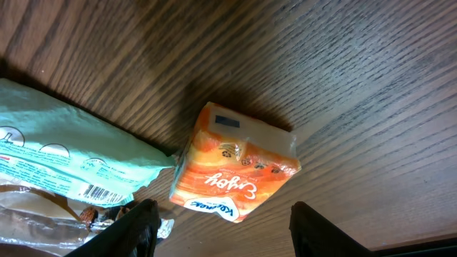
Question: How about the orange snack packet at (238, 161), does it exceed 7cm across? (Y/N)
Answer: N

Question: From the teal packet at (67, 153), how far is the orange snack packet at (238, 161)?
Answer: Around 8.7cm.

